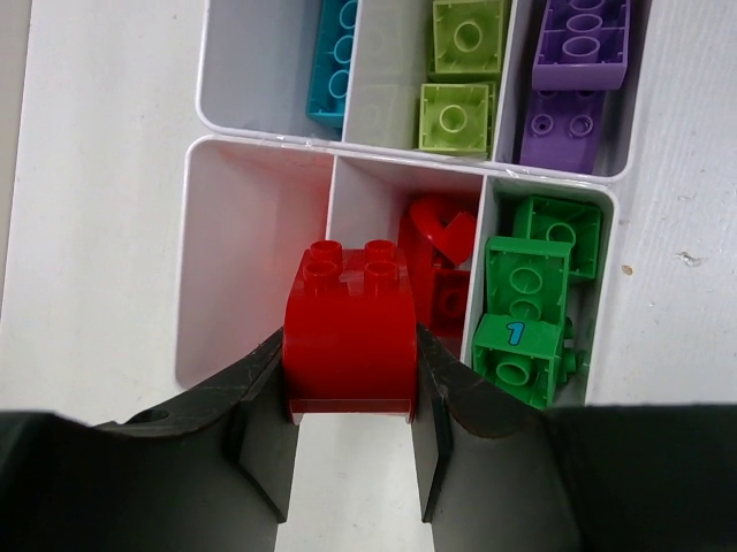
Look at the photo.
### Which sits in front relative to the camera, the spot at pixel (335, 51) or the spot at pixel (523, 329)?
spot at pixel (523, 329)

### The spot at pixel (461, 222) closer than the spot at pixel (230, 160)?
no

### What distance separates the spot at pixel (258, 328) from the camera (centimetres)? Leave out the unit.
20.5

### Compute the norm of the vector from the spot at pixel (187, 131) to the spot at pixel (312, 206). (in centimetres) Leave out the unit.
15.3

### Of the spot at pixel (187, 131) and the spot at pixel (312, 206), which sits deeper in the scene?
spot at pixel (187, 131)

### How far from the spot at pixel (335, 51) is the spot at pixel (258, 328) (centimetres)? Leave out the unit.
13.5

